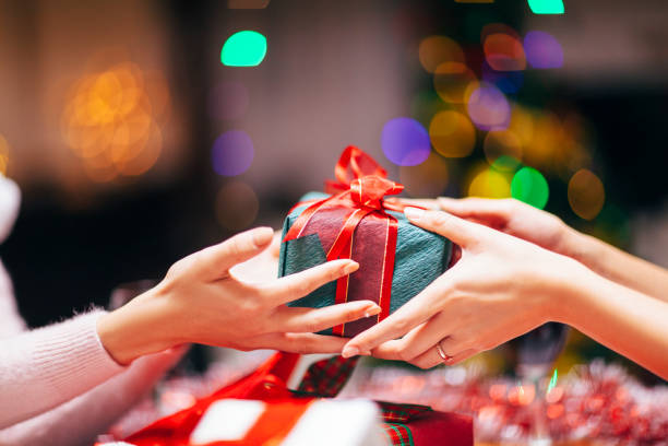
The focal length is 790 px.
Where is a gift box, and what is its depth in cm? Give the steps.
Position in the image: (361, 242)
Opposite edges: (320, 194), (409, 298)
Size in the image = √((409 - 320)² + (298 - 194)²) = 137 px
True size ≈ 8.5 cm
Depth = focal length · true size / size in the image = 790 · 8.5 / 137 = 49.0 cm
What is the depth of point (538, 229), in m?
0.615
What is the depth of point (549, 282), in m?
0.472
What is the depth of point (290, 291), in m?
0.459
